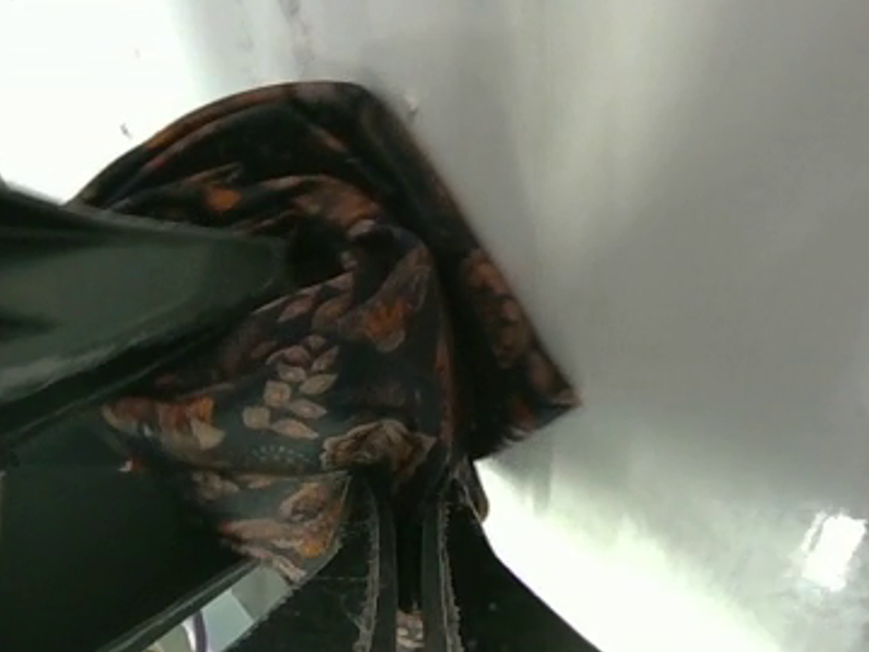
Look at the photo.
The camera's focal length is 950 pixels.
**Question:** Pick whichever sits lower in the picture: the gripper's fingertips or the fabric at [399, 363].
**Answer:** the gripper's fingertips

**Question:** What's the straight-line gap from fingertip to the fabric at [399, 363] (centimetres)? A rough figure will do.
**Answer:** around 3 centimeters

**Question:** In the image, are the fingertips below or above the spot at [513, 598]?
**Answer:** above

